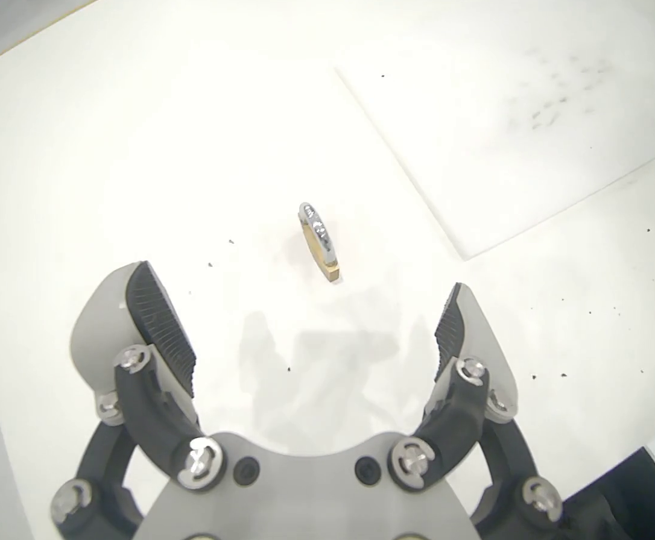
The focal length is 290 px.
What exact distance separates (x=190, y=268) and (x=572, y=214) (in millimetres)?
288

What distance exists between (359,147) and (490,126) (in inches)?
4.12

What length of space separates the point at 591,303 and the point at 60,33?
0.553m

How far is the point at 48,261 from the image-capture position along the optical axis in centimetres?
21.8

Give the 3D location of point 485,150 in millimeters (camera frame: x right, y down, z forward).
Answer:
(122, -92, 224)

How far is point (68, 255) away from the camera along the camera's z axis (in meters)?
0.218

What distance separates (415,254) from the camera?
21.1 centimetres

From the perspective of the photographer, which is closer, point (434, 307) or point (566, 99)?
point (434, 307)

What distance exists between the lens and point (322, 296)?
207 mm

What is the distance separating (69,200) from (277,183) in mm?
182

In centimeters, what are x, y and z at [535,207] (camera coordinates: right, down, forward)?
(15.3, -4.6, 21.4)

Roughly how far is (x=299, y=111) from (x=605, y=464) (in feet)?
1.117

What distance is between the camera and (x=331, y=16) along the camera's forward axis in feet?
0.839

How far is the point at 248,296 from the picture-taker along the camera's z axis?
0.208 meters

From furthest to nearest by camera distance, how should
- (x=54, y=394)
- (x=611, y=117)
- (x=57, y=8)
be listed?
1. (x=57, y=8)
2. (x=611, y=117)
3. (x=54, y=394)

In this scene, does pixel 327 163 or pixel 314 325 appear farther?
pixel 327 163

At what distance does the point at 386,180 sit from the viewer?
222 millimetres

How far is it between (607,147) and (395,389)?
0.250 metres

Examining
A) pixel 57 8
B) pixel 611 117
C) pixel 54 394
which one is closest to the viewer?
pixel 54 394

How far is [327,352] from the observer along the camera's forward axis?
0.200 metres

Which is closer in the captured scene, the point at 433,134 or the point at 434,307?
the point at 434,307

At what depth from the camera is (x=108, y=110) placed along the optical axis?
24.4 cm

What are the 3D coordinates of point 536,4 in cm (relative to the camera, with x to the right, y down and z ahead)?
(19.5, -24.7, 25.2)
